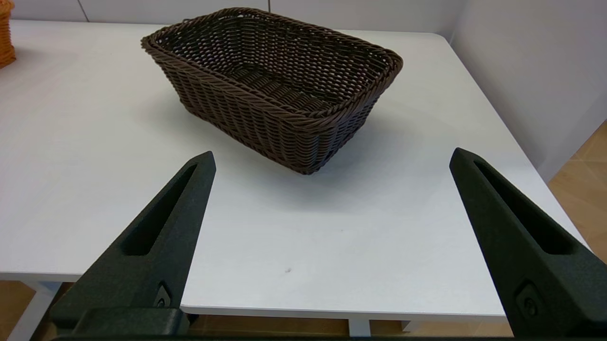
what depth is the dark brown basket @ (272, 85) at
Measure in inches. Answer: 19.2 inches.
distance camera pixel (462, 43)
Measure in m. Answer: 0.646 meters.
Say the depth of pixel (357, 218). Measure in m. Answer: 0.318 meters.
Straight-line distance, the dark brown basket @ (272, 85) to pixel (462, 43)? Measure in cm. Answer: 43.8 centimeters.
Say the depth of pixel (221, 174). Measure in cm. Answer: 36.0 centimeters.
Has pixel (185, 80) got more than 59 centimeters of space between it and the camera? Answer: No.
